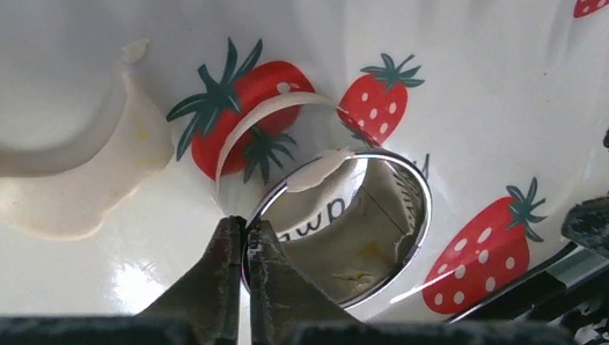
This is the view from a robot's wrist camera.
(1) Is the strawberry tray @ 454,9 at a shallower depth than the spot at 331,149? (Y/N)
Solution: N
(2) From where this photo was taken, how far away is the spot at 70,199?
Solution: It's 14 cm away.
(3) Is the separation between the spot at 190,15 and the camera under 7 cm? (Y/N)
Solution: N
(4) How far is the strawberry tray @ 454,9 away from the spot at 558,180?
Solution: It's about 14 cm.
(5) What is the distance between the spot at 203,120 and the spot at 70,199, measured point to point?
Solution: Roughly 5 cm in a straight line.
(6) Which is more close to camera, the spot at 203,120 or the spot at 558,180?
Solution: Going with the spot at 203,120.
(7) How far is the spot at 488,145 from where the picture was taken?
Solution: Approximately 24 cm.
(8) From the camera, how far is the spot at 530,81?
Solution: 23 cm.
